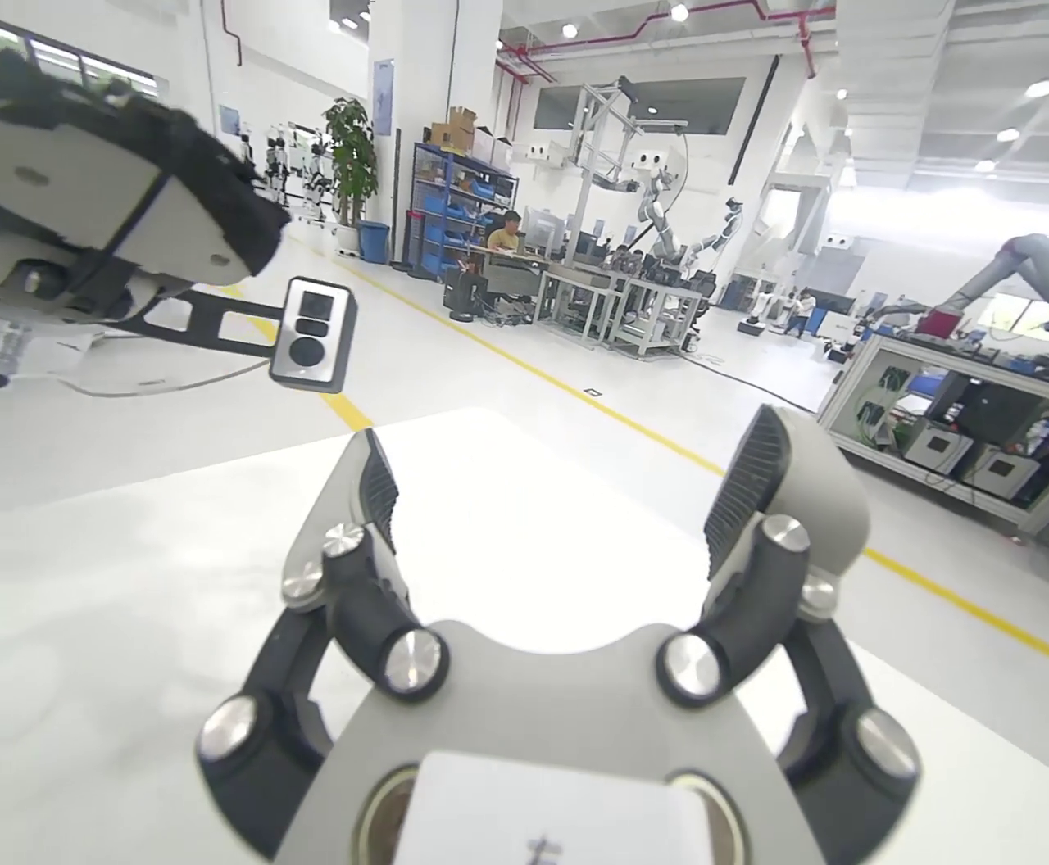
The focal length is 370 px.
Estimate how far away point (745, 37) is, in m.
4.945
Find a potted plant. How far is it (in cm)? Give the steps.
Pixel: (351, 133)
Edges: (334, 175), (376, 171)
Span in the image = √((376 − 334)² + (175 − 171)²) = 42 px
Actual span ≈ 52.9 cm
Distance from the camera = focal length × actual span ÷ span in the image = 370 × 52.9 ÷ 42 = 466.0 cm
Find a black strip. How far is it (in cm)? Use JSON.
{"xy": [774, 67], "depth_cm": 512.4}
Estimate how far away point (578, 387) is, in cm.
285.5
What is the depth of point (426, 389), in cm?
224.0
